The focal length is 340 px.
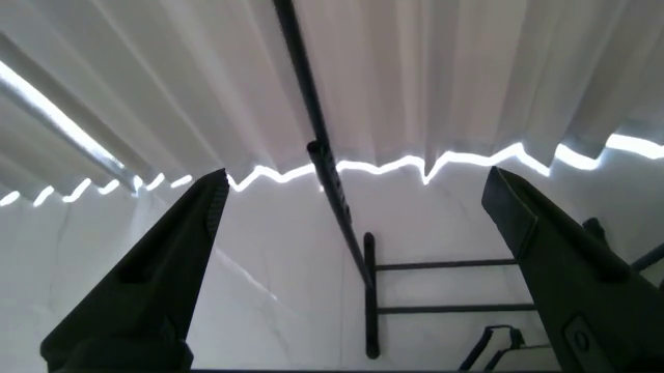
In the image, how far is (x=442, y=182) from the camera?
1252mm

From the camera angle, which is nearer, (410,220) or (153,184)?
(410,220)

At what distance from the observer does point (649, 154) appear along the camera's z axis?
114.6 centimetres

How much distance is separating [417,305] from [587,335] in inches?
37.98

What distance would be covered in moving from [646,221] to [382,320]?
880mm

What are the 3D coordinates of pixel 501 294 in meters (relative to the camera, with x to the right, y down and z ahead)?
(0.526, 0.322, 1.022)

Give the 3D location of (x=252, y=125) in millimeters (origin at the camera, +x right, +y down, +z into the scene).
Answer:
(-267, -223, 1196)

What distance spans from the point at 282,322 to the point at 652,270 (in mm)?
1090

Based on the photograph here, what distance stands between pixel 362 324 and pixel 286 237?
40.9 cm

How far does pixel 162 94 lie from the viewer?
1.081 metres

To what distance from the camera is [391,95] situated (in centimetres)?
106.3

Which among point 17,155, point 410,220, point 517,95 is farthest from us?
point 17,155

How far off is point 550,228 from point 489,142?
112.3 centimetres

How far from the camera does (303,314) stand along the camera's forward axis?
1095mm

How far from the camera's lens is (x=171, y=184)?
1487 millimetres

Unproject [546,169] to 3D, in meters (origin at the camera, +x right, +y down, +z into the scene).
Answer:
(0.771, -0.070, 1.189)

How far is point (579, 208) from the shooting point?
1101mm

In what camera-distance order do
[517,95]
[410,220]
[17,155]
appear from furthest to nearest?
[17,155] > [410,220] > [517,95]

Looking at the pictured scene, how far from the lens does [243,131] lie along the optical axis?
1.228 metres

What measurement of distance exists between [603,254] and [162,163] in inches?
57.90

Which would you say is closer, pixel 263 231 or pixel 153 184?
pixel 263 231

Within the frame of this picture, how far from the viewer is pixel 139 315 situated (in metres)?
0.141

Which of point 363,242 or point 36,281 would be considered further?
point 36,281
